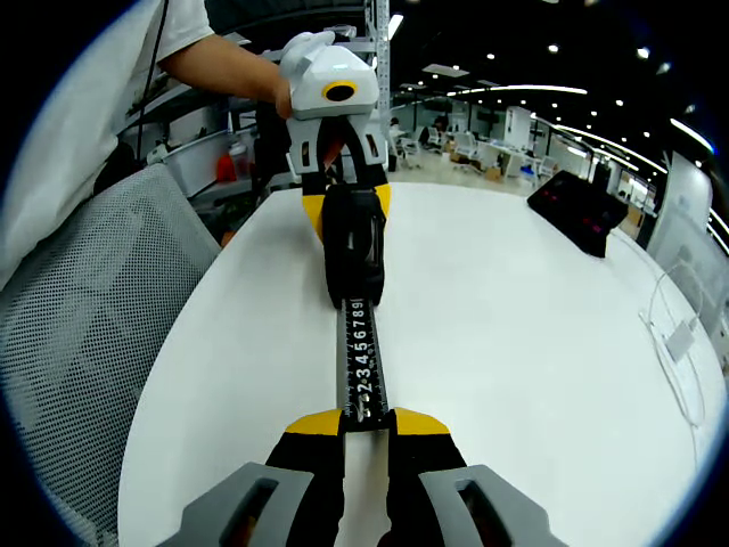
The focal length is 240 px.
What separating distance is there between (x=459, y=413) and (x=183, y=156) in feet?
4.14

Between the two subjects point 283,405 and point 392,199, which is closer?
point 283,405

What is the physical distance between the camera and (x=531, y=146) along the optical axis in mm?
3748

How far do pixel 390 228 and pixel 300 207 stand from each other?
0.559 ft

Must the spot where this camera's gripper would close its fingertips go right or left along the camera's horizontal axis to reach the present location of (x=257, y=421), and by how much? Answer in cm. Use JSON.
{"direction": "left", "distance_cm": 6.9}

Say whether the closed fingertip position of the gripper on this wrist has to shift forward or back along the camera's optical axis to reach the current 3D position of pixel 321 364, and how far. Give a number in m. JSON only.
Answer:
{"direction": "forward", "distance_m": 0.027}

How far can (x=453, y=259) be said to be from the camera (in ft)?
0.81

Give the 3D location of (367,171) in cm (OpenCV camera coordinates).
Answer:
(0.0, -11.2, 21.1)

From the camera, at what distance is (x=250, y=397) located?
5.11 inches

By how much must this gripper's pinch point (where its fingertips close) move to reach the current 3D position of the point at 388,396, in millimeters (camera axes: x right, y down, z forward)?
(9, 2, 8)

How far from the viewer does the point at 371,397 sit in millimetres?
121

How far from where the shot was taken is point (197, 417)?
0.11 metres

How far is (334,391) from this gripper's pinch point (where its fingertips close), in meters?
0.03

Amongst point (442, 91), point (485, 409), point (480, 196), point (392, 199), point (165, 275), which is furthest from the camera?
point (442, 91)

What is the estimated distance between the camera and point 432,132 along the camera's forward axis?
4.38m

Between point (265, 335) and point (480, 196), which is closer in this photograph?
point (265, 335)

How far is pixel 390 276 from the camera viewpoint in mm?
225

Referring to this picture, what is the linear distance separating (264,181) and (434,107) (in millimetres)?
5265

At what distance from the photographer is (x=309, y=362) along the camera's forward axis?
15.3 centimetres

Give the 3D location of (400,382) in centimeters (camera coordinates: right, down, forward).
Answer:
(2.0, 5.8, 14.2)

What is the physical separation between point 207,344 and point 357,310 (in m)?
0.12

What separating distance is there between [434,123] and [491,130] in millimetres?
1362

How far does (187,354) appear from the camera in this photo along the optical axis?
5.87 inches

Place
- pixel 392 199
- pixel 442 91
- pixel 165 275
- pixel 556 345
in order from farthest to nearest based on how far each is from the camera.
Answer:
pixel 442 91, pixel 392 199, pixel 165 275, pixel 556 345

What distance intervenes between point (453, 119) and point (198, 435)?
20.113 feet

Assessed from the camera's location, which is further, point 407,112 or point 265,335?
point 407,112

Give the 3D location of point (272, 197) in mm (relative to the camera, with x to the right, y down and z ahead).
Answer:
(-195, -188, 444)
